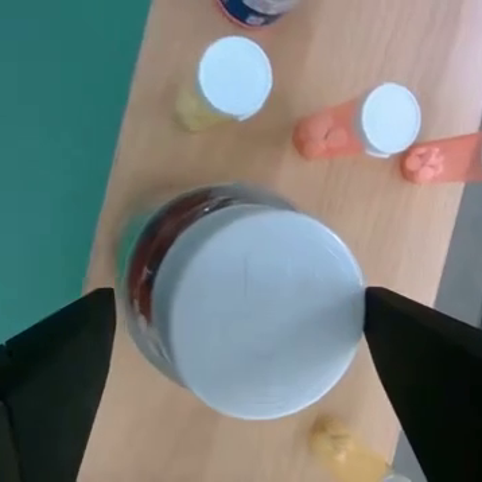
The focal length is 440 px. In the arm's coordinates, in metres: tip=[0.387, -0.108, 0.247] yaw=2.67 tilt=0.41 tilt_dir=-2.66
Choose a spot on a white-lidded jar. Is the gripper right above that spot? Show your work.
White-lidded jar: at (245, 308)
Spot straight below the gripper: (251, 310)
Offset right in the image ≈ -0.006 m
Offset up in the image ≈ 0.004 m
Image right, in the arm's axes = (cos(yaw), sin(yaw)) = (cos(2.67), sin(2.67)) = (-0.891, 0.454)
Image up, in the arm's axes = (-sin(yaw), cos(yaw)) = (-0.454, -0.891)
Move = offset right * image right + offset up * image up = -0.006 * (-0.891, 0.454) + 0.004 * (-0.454, -0.891) = (0.004, -0.006) m
Goal = tip + move = (0.387, -0.108) + (0.004, -0.006) = (0.391, -0.114) m
Distance to move = sqrt(0.004^2 + (-0.006)^2) = 0.007 m
Lined up (within 0.02 m)? 0.007 < 0.02, so yes
